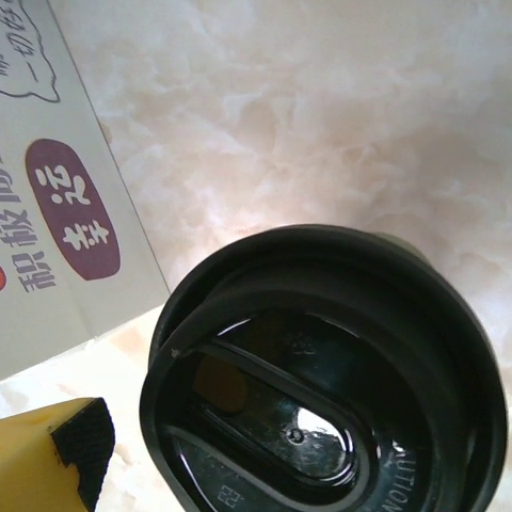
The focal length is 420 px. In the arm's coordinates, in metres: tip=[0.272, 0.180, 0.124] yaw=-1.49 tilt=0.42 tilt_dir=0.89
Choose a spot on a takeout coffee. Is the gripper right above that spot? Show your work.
Takeout coffee: pixel (323, 373)
Where the gripper would land: (317, 415)
Offset right in the picture ≈ 0.001 m
Offset up in the picture ≈ 0.010 m
Picture right, in the arm's axes = (cos(yaw), sin(yaw)) = (cos(-1.49), sin(-1.49)) = (0.081, -0.997)
Picture up, in the arm's axes = (-sin(yaw), cos(yaw)) = (0.997, 0.081)
Move = offset right * picture right + offset up * picture up = 0.001 * (0.081, -0.997) + 0.010 * (0.997, 0.081) = (0.010, 0.000) m
Goal = tip + move = (0.272, 0.180) + (0.010, 0.000) = (0.282, 0.180) m
Distance to move = sqrt(0.010^2 + 0.000^2) = 0.010 m
Lined up (within 0.02 m)? 0.010 < 0.02, so yes
